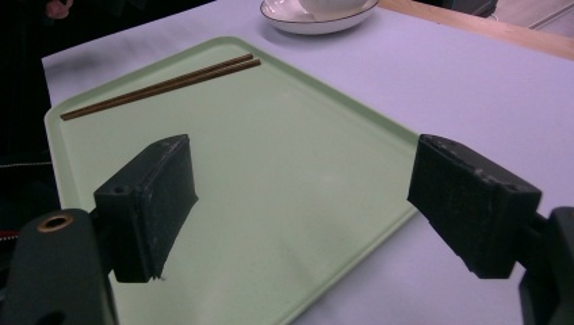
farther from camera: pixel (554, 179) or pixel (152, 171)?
pixel (554, 179)
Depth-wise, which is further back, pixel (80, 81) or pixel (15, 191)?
pixel (80, 81)
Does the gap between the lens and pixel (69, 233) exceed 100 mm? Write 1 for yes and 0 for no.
0
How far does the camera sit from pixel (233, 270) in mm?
192 mm
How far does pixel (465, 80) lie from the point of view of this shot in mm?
309 mm
